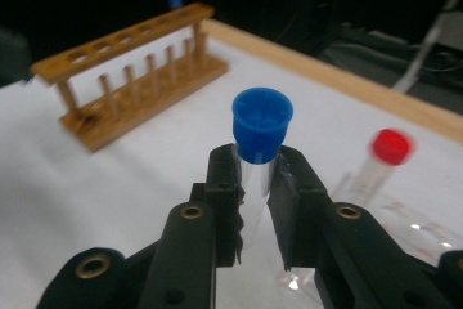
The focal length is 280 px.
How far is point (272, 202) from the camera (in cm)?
9.4
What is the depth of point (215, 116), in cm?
36.5
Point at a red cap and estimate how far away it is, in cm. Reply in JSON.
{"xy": [391, 144], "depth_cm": 15.6}
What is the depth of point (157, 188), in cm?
28.5
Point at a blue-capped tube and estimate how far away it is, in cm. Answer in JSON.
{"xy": [261, 106], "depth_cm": 6.3}
